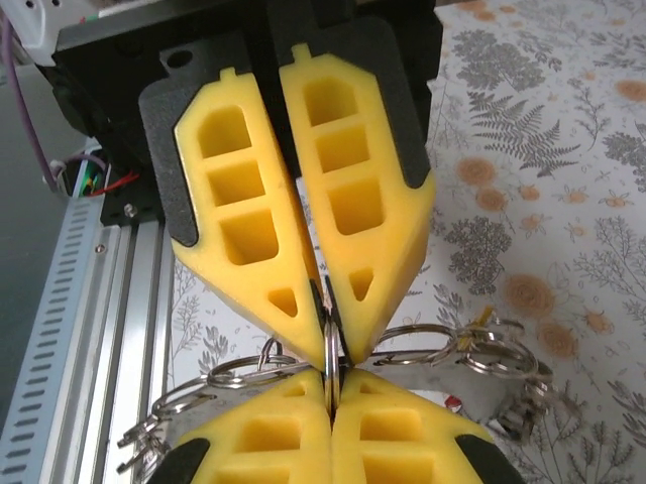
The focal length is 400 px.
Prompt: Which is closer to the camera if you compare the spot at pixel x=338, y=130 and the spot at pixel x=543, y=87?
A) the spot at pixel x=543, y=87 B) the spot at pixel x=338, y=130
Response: B) the spot at pixel x=338, y=130

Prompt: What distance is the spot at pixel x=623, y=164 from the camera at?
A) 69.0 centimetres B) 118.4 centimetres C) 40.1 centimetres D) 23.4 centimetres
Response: C) 40.1 centimetres

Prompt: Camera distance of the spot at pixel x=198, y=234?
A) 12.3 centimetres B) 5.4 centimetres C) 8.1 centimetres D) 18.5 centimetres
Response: C) 8.1 centimetres

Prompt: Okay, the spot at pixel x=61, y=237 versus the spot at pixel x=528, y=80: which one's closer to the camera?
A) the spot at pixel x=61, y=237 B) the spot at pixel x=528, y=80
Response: A) the spot at pixel x=61, y=237

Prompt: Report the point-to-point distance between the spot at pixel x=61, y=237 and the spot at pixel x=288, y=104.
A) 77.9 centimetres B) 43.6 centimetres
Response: B) 43.6 centimetres

